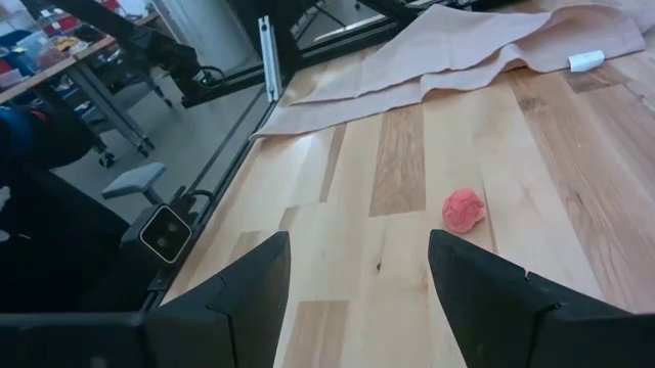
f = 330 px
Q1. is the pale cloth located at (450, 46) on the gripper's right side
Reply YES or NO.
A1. YES.

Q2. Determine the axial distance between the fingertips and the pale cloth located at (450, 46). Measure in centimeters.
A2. 37.4 cm.

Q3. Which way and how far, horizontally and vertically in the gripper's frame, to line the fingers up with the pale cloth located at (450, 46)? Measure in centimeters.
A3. Right: 15.0 cm, up: 7.4 cm.

